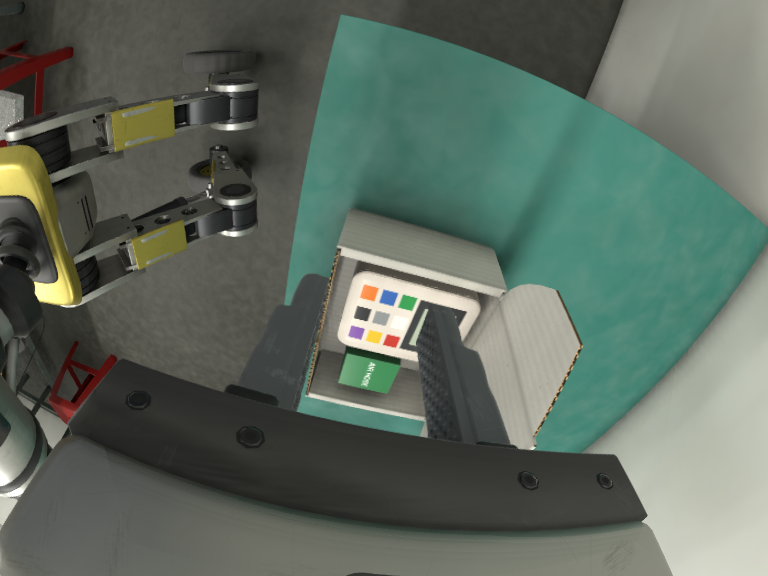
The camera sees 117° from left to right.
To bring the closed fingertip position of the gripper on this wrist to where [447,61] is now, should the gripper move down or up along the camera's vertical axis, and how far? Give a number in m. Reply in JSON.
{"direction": "up", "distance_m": 0.203}

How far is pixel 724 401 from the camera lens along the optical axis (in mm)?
371

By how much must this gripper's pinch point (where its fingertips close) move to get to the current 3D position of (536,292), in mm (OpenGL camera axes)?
(119, 6, -115)

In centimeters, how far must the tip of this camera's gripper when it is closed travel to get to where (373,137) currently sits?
22.8

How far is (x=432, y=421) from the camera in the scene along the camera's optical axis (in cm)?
11.0

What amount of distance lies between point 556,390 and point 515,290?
0.113 metres

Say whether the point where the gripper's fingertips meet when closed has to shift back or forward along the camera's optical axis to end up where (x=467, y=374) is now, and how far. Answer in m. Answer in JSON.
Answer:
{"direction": "back", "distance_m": 0.042}

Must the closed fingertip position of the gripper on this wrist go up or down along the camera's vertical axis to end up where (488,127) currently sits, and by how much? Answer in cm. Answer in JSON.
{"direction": "up", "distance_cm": 15.5}

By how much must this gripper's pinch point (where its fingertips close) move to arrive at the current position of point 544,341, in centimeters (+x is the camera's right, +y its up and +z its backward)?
(11.4, -2.7, -8.7)

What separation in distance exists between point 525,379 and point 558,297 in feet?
0.207

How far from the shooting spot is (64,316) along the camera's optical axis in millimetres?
1716

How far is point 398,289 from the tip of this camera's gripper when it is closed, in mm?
202

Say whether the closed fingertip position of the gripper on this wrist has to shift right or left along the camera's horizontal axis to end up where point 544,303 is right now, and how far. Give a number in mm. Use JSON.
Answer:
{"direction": "right", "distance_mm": 119}

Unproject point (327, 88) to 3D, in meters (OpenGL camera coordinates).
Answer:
(-0.050, 0.177, -0.299)

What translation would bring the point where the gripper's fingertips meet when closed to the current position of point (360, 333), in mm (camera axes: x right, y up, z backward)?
(-21, -38, -239)

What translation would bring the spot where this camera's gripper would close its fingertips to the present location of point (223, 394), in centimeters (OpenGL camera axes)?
(-2.5, -0.9, 9.2)

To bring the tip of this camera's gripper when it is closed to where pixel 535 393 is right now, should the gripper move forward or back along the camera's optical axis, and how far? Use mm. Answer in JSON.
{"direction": "forward", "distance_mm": 80}

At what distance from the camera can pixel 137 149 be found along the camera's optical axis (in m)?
1.117

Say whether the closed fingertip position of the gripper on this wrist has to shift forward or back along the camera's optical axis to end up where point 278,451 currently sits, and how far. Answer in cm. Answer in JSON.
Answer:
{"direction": "back", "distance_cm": 9.9}

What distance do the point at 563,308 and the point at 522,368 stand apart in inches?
2.30
